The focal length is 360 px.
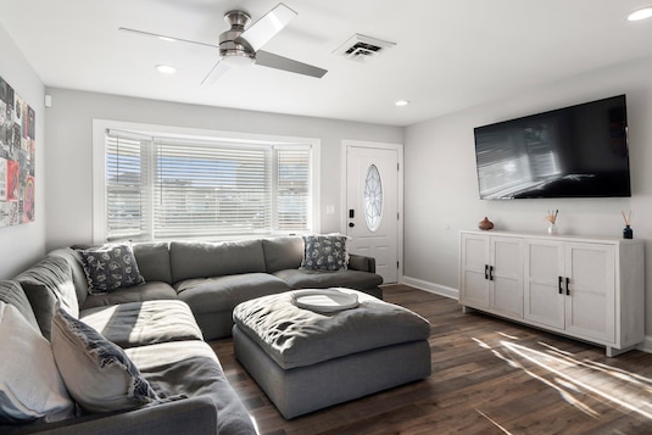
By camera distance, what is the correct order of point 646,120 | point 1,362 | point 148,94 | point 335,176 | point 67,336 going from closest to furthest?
point 1,362, point 67,336, point 646,120, point 148,94, point 335,176

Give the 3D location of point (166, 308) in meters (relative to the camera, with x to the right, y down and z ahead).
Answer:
(-1.21, 0.69, 2.62)

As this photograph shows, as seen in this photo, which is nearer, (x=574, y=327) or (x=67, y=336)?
(x=67, y=336)

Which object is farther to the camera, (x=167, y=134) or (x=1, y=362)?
(x=167, y=134)

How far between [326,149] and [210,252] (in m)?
2.19

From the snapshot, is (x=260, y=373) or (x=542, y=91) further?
(x=542, y=91)

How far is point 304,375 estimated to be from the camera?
6.85 feet

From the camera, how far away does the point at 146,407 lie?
43.8 inches

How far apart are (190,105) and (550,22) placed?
141 inches

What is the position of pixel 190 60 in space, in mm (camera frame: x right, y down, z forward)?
(-1136, -1314, 2898)

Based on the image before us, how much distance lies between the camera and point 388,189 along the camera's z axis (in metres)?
5.57

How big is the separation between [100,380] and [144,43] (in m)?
2.43

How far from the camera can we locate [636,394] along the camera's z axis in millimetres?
2463

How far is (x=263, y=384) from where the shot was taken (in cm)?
232

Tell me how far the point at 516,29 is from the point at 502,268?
7.73 ft

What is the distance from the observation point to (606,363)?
2.94m

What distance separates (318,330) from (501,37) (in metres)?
2.46

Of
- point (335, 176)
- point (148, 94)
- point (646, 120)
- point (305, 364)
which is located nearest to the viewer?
point (305, 364)

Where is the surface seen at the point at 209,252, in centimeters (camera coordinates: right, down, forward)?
(-132, 40, 393)

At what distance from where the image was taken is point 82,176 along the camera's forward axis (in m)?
3.65

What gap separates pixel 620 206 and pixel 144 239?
4.84 metres

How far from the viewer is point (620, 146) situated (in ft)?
10.5

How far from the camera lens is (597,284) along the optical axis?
314 centimetres
